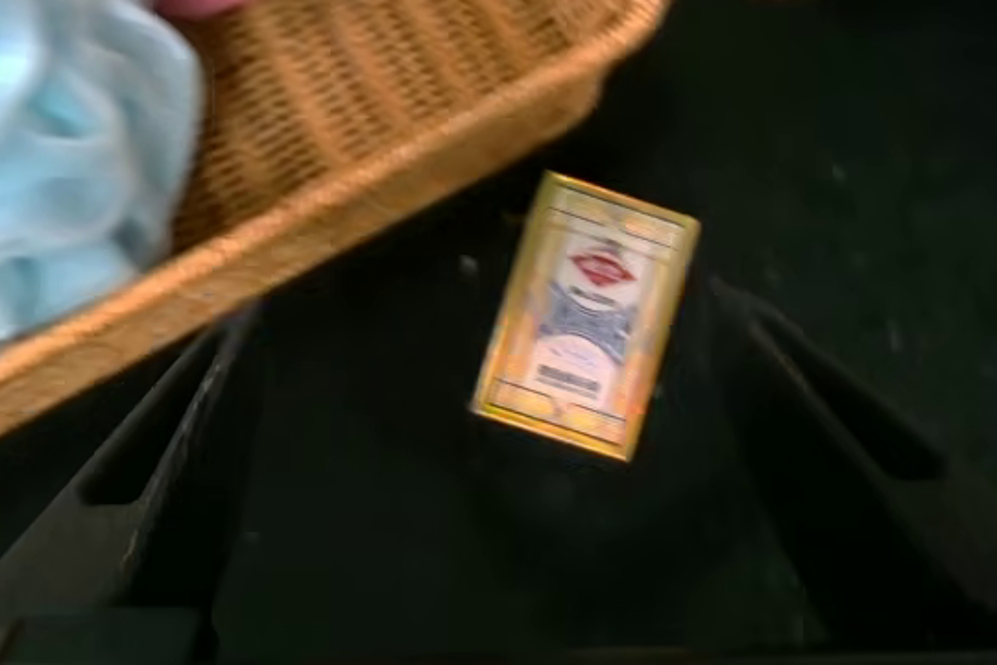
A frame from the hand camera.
Planning a pinch grasp on the shiny card box: how wide is it (cm)? 6.2 cm
What's the physical length of the shiny card box (cm)? 9.3 cm
From where this photo was taken, how far away is the shiny card box (cm)? 22.1 cm
